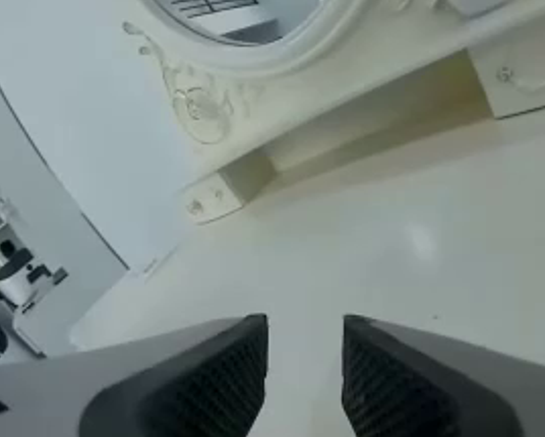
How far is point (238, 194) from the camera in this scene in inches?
19.74

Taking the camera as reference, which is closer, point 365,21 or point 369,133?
point 365,21

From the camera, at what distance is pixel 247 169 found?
515 mm

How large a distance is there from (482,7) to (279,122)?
0.258 m

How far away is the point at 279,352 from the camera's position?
19.5cm

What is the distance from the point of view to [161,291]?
42.0 cm

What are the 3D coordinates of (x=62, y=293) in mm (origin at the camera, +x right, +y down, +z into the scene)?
(-1005, 387, 1363)

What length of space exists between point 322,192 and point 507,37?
0.829 feet

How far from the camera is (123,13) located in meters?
0.488

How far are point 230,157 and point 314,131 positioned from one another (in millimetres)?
139

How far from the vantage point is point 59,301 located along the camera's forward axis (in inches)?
53.08

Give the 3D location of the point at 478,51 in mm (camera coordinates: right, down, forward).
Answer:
(172, -135, 198)

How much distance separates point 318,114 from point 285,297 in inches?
7.84

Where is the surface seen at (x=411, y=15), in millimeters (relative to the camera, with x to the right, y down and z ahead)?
(163, -237, 288)

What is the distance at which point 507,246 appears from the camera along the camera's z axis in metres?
0.141

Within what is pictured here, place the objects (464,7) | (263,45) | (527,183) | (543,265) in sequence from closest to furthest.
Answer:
(543,265) → (527,183) → (464,7) → (263,45)

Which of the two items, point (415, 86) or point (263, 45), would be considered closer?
point (415, 86)

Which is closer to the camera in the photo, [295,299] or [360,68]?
[295,299]

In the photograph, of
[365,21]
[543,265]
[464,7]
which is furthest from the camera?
[365,21]

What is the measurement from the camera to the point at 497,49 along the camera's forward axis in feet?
0.610

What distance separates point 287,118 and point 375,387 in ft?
1.049

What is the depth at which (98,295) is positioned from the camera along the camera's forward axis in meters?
1.475

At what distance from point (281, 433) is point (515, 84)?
0.984 ft
